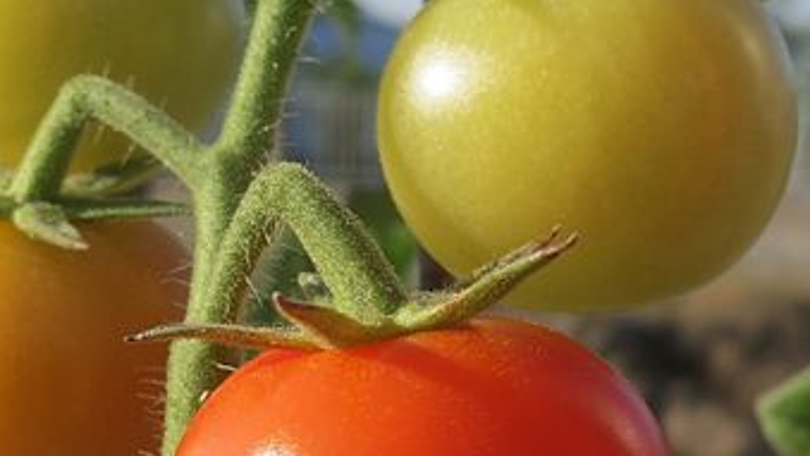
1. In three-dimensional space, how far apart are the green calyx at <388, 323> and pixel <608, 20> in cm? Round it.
roughly 3 centimeters
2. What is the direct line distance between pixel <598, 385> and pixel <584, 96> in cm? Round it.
roughly 3 centimeters
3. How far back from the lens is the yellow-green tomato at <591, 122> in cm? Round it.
roughly 18 centimeters
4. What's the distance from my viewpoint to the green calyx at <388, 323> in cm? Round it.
roughly 16 centimeters
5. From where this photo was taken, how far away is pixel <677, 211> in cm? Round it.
roughly 18 centimeters
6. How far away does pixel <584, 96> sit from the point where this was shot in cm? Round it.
roughly 18 centimeters
